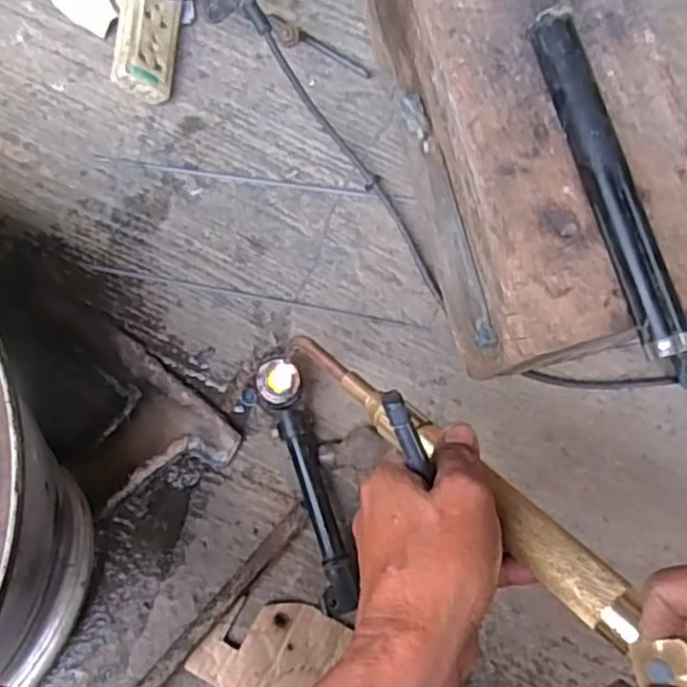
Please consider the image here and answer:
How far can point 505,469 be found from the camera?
0.57 m

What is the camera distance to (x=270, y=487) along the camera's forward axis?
55.9 centimetres

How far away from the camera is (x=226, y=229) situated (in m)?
0.61

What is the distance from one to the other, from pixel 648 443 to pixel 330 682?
0.42 meters

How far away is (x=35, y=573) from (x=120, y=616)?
10.2cm

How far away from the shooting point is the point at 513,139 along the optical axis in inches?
18.21

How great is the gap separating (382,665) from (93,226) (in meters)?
0.47

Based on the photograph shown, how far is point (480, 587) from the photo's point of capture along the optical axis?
11.25 inches

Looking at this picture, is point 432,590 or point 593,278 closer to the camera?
point 432,590

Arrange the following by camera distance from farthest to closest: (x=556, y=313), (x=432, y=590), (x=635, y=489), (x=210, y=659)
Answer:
(x=635, y=489), (x=210, y=659), (x=556, y=313), (x=432, y=590)

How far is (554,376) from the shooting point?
599 mm

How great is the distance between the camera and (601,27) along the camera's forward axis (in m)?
0.49

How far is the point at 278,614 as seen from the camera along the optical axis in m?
0.54

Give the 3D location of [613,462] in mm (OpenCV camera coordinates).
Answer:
(228, 101, 585)

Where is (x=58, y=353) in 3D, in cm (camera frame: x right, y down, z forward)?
(-24.0, 0.9, 56.4)

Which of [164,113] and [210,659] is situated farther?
[164,113]

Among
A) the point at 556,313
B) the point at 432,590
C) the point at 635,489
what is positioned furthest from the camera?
the point at 635,489

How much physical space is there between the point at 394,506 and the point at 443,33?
13.20 inches

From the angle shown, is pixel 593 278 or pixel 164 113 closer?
pixel 593 278

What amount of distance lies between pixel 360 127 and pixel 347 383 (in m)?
0.30

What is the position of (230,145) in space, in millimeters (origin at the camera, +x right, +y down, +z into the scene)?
(-103, -179, 622)

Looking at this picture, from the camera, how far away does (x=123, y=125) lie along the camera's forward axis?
2.032ft

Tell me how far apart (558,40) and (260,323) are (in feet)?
1.00
